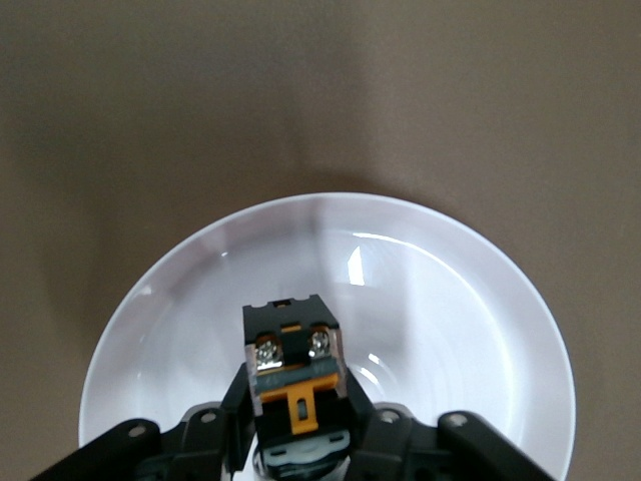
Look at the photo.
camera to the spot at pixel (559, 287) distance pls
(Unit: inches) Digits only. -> 6.3
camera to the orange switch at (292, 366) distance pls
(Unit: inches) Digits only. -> 4.6
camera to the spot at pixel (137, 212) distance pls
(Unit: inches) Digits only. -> 5.6
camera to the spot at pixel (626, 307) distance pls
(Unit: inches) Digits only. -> 6.4
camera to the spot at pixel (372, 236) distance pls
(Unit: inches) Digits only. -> 5.7
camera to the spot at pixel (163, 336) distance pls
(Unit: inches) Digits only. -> 5.7
